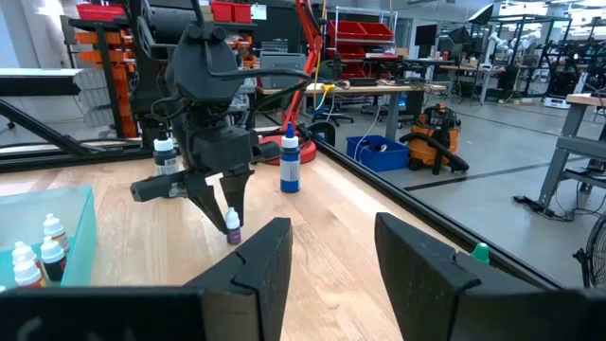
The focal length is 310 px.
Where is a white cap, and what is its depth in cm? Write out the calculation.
Position in the image: (51, 250)
Opposite edges: (44, 238), (56, 261)
Span in pixels = sqrt((56 - 44)**2 + (261 - 238)**2) = 26 px
Real span ~ 2.6 cm
Depth = focal length * real span / span in pixels = 310 * 2.6 / 26 = 31.0 cm
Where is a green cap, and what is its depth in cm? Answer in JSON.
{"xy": [483, 247], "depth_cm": 19.9}
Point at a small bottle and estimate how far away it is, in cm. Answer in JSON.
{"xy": [291, 152], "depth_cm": 51.1}
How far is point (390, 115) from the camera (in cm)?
302.3
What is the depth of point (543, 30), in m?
4.729
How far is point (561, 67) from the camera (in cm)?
469.9
